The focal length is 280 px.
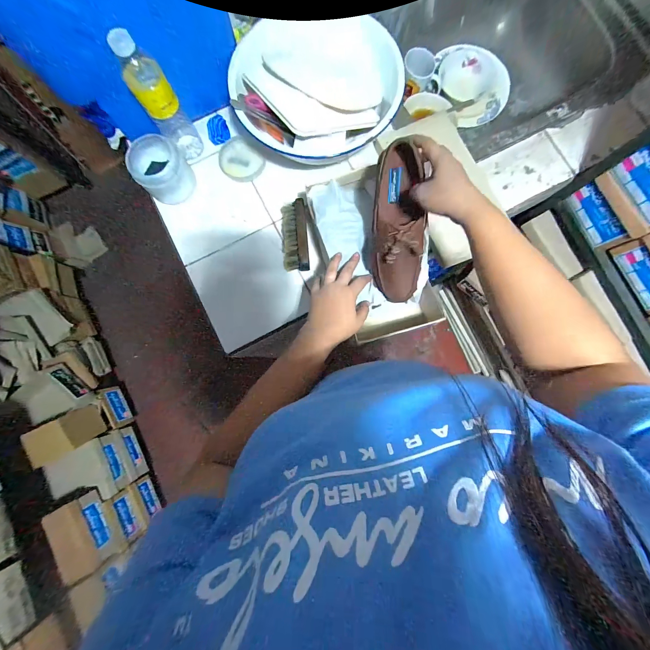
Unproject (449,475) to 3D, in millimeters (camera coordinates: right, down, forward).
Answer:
(75, 91, 167)

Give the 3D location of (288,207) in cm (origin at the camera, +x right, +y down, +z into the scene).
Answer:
(-7.1, -23.0, 53.9)

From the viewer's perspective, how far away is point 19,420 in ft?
3.15

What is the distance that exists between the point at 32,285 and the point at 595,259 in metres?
1.88

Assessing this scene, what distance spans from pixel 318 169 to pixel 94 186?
1.71 m

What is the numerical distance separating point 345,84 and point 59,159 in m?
1.70

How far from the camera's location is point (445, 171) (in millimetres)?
347

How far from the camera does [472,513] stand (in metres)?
0.14

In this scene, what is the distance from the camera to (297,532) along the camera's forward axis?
15.7 cm

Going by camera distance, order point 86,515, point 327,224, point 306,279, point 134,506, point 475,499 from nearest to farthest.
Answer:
1. point 475,499
2. point 327,224
3. point 306,279
4. point 86,515
5. point 134,506

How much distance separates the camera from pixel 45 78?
1.425ft

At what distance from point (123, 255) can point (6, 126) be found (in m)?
0.65

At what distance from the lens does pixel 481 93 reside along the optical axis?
785 mm

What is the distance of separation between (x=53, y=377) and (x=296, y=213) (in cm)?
104.3

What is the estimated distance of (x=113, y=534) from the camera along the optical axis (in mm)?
913

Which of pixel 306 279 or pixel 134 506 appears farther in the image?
pixel 134 506

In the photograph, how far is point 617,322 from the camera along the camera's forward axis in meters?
0.62

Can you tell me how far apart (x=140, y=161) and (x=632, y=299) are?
1049 mm

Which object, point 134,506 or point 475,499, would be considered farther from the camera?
point 134,506

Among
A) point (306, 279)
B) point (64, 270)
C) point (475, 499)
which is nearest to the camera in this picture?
point (475, 499)

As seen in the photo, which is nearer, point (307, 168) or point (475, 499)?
point (475, 499)

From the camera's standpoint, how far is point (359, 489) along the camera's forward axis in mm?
176

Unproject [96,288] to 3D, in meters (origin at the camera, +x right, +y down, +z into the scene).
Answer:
(-1.239, -0.200, 1.496)
